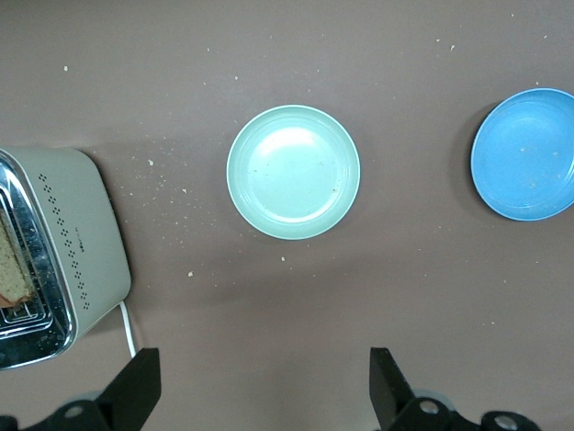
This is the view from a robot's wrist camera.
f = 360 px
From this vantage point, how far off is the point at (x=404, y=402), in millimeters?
111 mm.
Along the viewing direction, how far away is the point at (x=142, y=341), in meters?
0.590 m.
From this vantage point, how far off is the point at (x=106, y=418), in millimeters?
109 mm.
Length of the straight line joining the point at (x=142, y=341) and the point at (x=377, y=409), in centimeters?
54.8 cm.
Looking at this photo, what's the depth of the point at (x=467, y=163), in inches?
21.8 in.
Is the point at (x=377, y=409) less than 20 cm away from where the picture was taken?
Yes.
